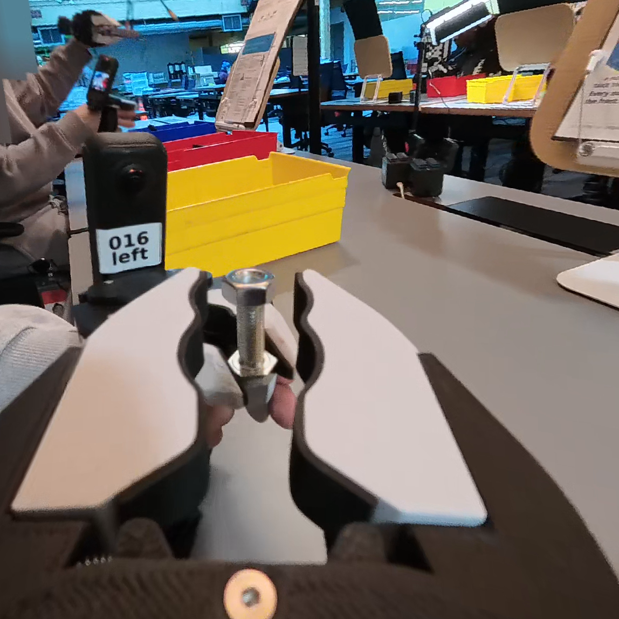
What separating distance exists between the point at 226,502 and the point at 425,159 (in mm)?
779

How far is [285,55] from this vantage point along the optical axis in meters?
4.846

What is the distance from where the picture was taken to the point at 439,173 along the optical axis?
0.790m

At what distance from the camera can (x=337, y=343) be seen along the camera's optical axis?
0.327ft

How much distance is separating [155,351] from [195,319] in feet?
0.047

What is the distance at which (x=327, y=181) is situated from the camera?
0.564 meters

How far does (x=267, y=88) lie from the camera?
4.098 feet

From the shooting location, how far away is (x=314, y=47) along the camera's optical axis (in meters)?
1.667

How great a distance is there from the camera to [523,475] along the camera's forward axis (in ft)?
0.249

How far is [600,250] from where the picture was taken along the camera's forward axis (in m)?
0.569

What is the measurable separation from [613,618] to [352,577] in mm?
32

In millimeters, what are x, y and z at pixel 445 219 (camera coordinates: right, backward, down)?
(204, -707, -142)

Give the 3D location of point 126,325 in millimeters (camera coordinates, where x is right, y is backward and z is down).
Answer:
(-43, -97, 4)

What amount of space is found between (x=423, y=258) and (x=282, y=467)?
37.4 centimetres

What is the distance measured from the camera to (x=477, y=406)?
3.46 inches

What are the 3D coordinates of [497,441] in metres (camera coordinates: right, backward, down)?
(0.032, -0.081, 0.023)

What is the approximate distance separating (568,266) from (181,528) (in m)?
0.495
